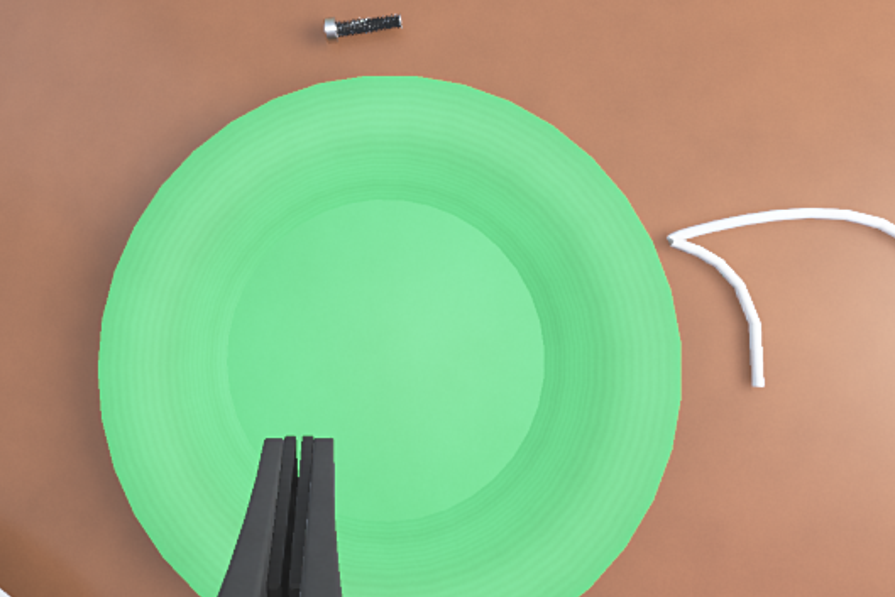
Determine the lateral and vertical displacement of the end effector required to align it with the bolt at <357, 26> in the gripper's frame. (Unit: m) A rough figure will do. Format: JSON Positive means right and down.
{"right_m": 0.01, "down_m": -0.05}
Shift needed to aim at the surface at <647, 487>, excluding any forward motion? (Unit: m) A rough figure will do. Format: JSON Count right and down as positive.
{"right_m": 0.10, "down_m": 0.07}
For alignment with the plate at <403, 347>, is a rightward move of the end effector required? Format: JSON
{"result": true}
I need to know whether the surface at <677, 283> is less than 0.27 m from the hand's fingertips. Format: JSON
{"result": true}
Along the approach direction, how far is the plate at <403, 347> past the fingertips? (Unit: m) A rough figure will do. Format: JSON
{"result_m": 0.11}
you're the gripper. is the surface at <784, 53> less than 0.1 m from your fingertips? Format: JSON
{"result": false}
